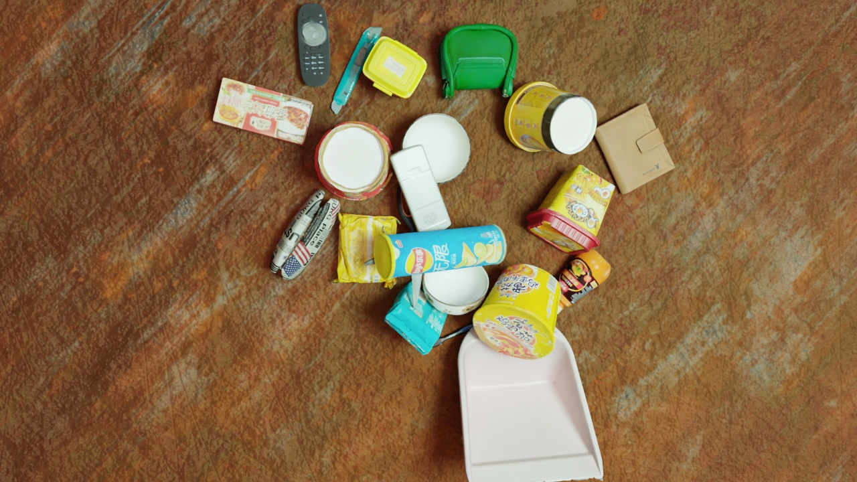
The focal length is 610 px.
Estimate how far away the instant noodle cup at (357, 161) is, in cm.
101.5
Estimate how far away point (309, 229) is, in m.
1.01
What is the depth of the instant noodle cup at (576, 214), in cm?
105.9
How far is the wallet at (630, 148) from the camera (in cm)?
109.4
